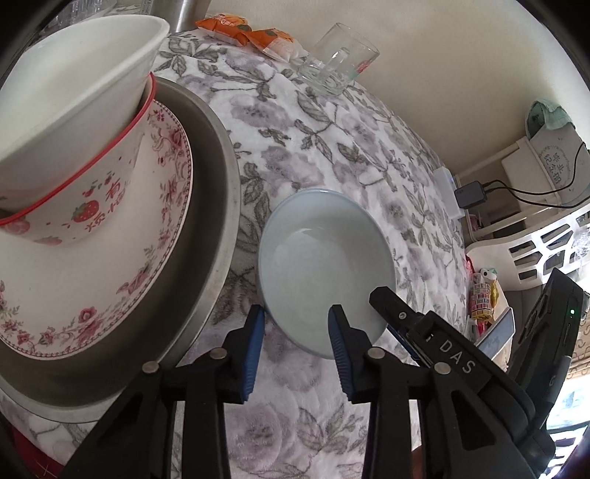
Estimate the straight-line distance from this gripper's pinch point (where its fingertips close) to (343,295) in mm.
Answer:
60

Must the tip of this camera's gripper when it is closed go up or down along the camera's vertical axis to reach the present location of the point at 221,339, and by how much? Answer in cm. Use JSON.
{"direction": "down", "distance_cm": 2.6}

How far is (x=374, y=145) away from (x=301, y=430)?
373 millimetres

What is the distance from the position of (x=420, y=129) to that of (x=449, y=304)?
1.436 ft

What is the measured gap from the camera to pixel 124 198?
0.342 feet

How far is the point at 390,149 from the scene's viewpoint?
1.086 feet

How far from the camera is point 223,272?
100mm

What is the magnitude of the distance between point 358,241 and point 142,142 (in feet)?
0.598

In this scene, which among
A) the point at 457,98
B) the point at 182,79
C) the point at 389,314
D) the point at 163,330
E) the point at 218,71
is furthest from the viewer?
the point at 457,98

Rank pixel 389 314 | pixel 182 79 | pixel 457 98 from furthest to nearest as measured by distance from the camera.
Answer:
pixel 457 98, pixel 182 79, pixel 389 314

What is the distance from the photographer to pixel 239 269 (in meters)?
0.166

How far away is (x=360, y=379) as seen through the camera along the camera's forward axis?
67 millimetres

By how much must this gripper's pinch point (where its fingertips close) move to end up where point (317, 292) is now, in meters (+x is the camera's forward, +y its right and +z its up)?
(0.037, 0.018, 0.006)

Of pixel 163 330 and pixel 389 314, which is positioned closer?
pixel 163 330

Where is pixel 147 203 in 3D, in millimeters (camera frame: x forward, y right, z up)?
(112, -87, 29)

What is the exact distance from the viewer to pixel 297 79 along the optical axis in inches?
10.35

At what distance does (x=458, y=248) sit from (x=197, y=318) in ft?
1.583

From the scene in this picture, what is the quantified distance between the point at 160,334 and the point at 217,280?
36 mm

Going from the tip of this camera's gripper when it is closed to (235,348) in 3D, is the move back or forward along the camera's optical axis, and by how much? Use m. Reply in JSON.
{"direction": "back", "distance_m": 0.048}

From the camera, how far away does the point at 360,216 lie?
171mm

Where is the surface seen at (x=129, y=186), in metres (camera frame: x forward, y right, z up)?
(0.109, -0.103, 0.042)

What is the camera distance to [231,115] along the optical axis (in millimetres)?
199

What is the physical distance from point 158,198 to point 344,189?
0.192 m

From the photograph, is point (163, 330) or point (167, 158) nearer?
point (163, 330)

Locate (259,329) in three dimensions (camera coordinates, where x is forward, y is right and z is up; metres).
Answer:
(0.105, -0.017, -0.037)

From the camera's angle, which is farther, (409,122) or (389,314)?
(409,122)

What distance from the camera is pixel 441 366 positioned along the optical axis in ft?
0.209
